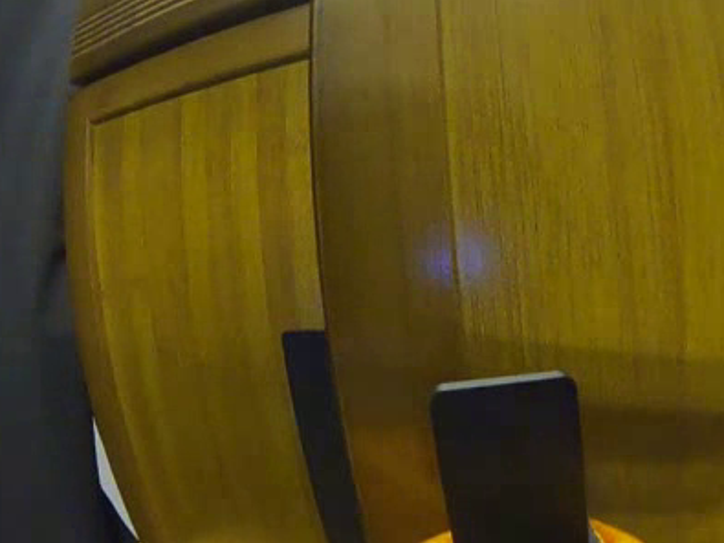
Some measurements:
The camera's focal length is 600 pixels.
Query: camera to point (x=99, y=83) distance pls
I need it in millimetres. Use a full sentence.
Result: The depth of point (x=99, y=83) is 355 millimetres.
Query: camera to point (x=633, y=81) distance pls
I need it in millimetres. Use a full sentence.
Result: The depth of point (x=633, y=81) is 154 millimetres.
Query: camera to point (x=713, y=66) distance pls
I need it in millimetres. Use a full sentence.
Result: The depth of point (x=713, y=66) is 146 millimetres.
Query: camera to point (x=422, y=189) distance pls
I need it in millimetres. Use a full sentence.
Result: The depth of point (x=422, y=189) is 168 millimetres.
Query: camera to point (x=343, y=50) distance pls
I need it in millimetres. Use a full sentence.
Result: The depth of point (x=343, y=50) is 165 millimetres.
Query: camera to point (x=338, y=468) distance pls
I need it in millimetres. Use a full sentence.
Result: The depth of point (x=338, y=468) is 264 millimetres.
